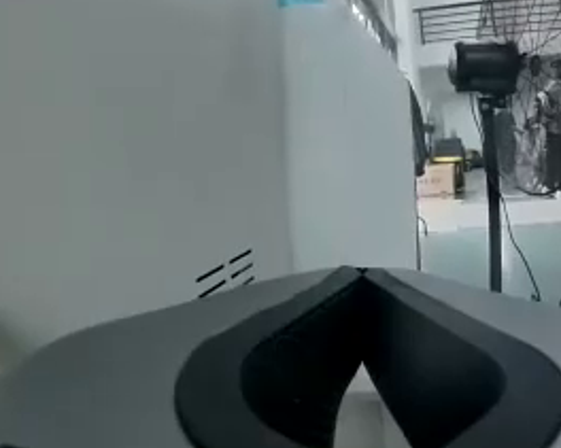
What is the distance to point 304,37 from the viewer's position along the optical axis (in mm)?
280

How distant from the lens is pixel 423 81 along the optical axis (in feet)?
12.753

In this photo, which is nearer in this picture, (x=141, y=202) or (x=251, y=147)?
(x=141, y=202)

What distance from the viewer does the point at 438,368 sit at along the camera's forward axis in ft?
0.254

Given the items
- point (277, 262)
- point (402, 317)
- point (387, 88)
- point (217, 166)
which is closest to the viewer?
point (402, 317)

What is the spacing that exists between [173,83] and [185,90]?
0.033 feet

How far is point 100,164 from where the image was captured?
14.3 cm

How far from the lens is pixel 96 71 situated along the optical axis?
0.130 m

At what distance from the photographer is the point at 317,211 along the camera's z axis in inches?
12.52

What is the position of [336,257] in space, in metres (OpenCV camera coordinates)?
(0.054, 0.035, 0.327)

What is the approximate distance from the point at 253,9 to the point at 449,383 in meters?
0.268

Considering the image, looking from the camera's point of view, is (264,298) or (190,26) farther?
(190,26)

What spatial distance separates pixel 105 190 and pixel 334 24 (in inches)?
10.25

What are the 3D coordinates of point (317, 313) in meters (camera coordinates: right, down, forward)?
(0.010, 0.025, 0.094)

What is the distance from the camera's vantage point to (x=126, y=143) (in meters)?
0.153

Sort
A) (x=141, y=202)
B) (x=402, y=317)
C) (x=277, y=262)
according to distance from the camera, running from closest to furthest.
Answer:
1. (x=402, y=317)
2. (x=141, y=202)
3. (x=277, y=262)

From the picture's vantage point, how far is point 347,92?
31.2 centimetres

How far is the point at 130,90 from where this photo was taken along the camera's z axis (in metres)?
0.149

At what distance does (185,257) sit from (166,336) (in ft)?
0.404

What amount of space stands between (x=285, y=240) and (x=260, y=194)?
0.064 metres

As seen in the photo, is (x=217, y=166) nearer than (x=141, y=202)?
No

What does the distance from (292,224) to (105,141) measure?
205 millimetres

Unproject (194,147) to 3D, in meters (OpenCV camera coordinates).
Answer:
(-0.053, -0.044, 0.196)
